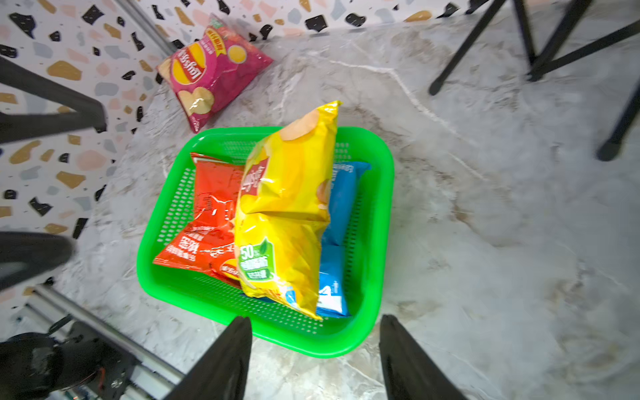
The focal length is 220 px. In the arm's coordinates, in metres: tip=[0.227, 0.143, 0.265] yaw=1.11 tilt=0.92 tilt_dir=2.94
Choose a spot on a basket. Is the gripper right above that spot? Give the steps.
Basket: pixel (378, 194)
Where the gripper would land: (364, 313)
Gap right in the image ≈ 0.027 m
Gap up in the image ≈ 0.122 m
Image right, in the arm's axes = (cos(yaw), sin(yaw)) = (cos(1.11), sin(1.11)) = (0.445, 0.896)
Image up, in the arm's axes = (-sin(yaw), cos(yaw)) = (-0.896, 0.445)
Move = gap right · image right + gap up · image up = 0.027 · (0.445, 0.896) + 0.122 · (-0.896, 0.445) = (-0.097, 0.078) m
Target = tip + move = (0.227, 0.143) + (-0.097, 0.078) = (0.130, 0.221) m
Distance to move = √((-0.097)² + 0.078²) = 0.124 m
Lined up (within 0.02 m)? 0.124 ≥ 0.02, so no
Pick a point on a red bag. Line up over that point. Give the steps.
Red bag: pixel (207, 214)
Where the gripper would land: (364, 313)
Gap right in the image ≈ -0.235 m
Gap up in the image ≈ 0.127 m
Image right, in the arm's axes = (cos(yaw), sin(yaw)) = (cos(1.11), sin(1.11)) = (0.445, 0.896)
Image up, in the arm's axes = (-sin(yaw), cos(yaw)) = (-0.896, 0.445)
Move = gap right · image right + gap up · image up = -0.235 · (0.445, 0.896) + 0.127 · (-0.896, 0.445) = (-0.218, -0.154) m
Target = tip + move = (0.227, 0.143) + (-0.218, -0.154) = (0.009, -0.011) m
Distance to move = √((-0.218)² + (-0.154)²) = 0.267 m
Lined up already (within 0.02 m)? 0.267 ≥ 0.02, so no
